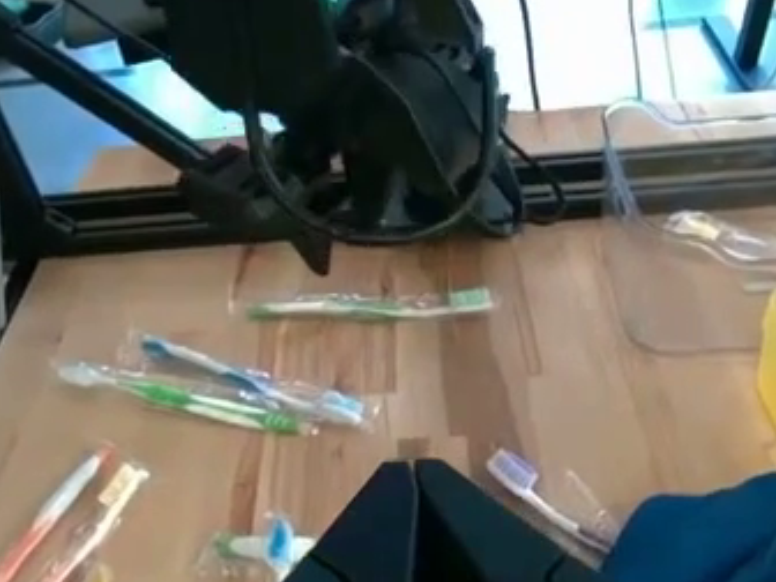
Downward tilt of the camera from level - 41°
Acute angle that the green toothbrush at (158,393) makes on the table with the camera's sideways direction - 20°
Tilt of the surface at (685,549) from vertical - 64°
